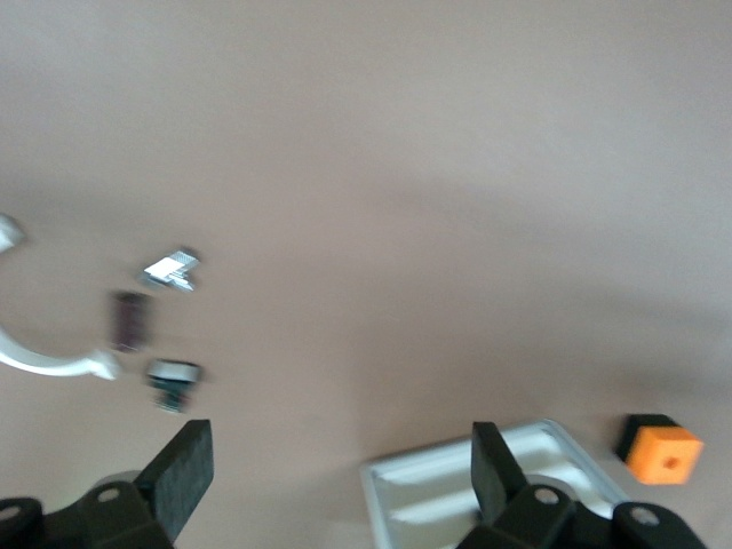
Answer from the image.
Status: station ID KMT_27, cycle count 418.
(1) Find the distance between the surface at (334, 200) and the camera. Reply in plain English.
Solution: The depth is 48.9 cm.
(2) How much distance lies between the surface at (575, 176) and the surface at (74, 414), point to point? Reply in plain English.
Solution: 66.3 cm or so.
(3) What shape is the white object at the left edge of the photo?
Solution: It is curved, like an arc or a hook.
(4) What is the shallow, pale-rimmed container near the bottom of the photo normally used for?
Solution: It is normally used for holding or sorting small items.
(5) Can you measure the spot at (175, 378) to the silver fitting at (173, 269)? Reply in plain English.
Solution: 12.6 cm
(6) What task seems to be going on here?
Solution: Possibly picking up or sorting small parts
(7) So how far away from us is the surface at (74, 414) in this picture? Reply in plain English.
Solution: About 52.4 cm from the camera.
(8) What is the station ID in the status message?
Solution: The station ID is KMT_27.
